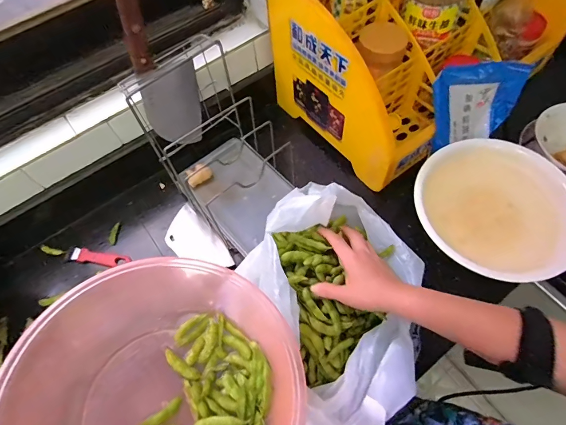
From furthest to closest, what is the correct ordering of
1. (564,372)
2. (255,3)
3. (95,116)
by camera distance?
(255,3) → (95,116) → (564,372)

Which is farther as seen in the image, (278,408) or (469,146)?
(469,146)

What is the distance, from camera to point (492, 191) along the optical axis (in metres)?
0.628

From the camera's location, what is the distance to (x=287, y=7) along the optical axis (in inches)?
22.25

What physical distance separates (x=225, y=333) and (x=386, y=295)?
0.644 ft

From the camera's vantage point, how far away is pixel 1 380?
0.311m

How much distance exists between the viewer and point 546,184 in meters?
0.600

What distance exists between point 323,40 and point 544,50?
20.51 inches

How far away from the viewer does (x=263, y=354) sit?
40.0cm

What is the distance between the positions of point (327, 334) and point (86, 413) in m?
0.286

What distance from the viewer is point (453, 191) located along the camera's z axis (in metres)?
0.630

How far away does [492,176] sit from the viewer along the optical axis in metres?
0.625

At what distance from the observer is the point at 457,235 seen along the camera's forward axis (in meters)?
0.627

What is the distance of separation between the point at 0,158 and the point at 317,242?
52.8 cm

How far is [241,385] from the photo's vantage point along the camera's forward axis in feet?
1.302

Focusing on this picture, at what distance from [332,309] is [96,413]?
0.962 ft

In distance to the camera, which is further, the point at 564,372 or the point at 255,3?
the point at 255,3

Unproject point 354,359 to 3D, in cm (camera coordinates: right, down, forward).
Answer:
(9.0, 18.4, 44.5)

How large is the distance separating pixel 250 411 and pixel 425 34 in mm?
651

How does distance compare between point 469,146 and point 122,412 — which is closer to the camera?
point 122,412

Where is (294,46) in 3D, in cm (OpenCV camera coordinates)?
(1.9, -29.0, 61.8)

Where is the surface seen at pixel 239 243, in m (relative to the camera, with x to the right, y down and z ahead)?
(-0.076, 0.054, 0.612)

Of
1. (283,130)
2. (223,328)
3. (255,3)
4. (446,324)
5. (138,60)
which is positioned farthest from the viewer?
(283,130)
